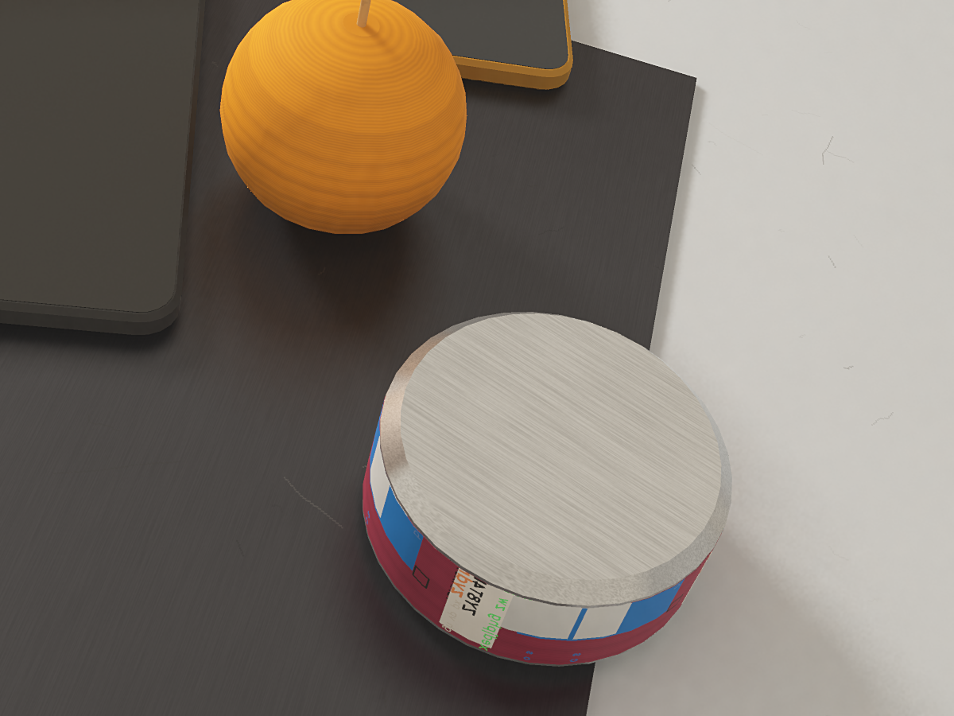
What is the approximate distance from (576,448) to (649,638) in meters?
0.053

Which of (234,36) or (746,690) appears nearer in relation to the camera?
(746,690)

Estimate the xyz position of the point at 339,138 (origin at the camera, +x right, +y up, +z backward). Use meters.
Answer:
(-0.035, 0.055, -0.408)

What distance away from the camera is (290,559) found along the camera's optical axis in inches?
15.00

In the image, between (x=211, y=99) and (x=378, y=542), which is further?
(x=211, y=99)

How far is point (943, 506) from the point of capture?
43.7cm

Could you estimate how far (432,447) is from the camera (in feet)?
1.202

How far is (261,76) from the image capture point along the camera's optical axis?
0.412 meters

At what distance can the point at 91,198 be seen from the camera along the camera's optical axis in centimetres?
43.0

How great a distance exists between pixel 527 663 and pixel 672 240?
16.0cm

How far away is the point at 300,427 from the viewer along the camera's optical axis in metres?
0.406

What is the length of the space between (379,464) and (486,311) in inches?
3.44

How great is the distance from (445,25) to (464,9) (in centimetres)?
1.1

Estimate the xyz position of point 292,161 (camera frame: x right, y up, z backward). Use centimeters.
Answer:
(-4.7, 5.0, -41.2)

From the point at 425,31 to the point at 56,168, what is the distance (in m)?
0.106

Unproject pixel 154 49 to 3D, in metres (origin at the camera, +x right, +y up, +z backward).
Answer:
(-0.095, 0.090, -0.473)

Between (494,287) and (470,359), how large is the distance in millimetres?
69

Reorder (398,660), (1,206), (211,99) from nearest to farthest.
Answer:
(398,660), (1,206), (211,99)

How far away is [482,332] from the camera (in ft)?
1.286

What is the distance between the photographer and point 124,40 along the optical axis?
0.473 m

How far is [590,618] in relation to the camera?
0.357 m

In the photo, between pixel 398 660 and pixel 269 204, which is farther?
pixel 269 204

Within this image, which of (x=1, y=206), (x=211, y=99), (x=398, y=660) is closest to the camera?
(x=398, y=660)
